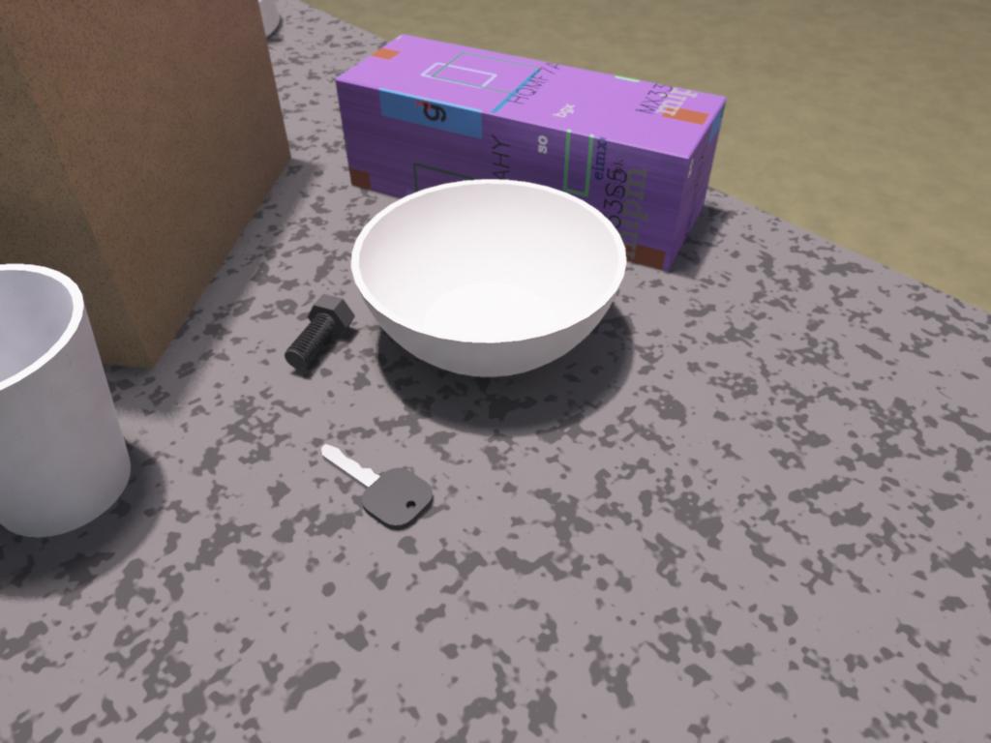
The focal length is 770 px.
Of the two, the key at (386, 491) and the surface at (235, 195), which one is farther back? It's the surface at (235, 195).
Find the real distance, not the image one, between the bowl at (489, 274) and the key at (386, 491). 14.2 cm
Can you tell me whether the bolt at (320, 330) or the surface at (803, 686) is closer to the camera? I'd say the surface at (803, 686).
Checking: how far is the bowl at (489, 274) from my camera right now? Estimated at 40.1 cm.
Camera distance of the box at (533, 135)? Its depth is about 39.7 cm.
For this image, determine the depth of the surface at (501, 67). I'd say 44.1 cm.
how far the box at (533, 135) from the surface at (540, 285) It's about 7.8 cm.
